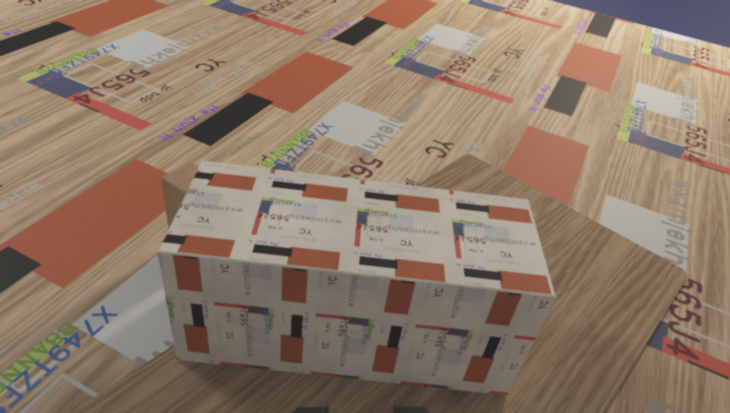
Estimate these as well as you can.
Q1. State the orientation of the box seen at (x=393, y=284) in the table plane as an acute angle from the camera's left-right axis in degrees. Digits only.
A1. 3

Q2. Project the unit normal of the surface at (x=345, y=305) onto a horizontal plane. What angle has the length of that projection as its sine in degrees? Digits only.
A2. 90

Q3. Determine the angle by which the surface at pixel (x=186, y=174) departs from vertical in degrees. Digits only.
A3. 90

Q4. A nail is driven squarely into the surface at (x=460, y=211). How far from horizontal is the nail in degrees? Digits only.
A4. 90

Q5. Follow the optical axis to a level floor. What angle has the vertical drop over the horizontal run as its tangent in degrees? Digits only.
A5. 40

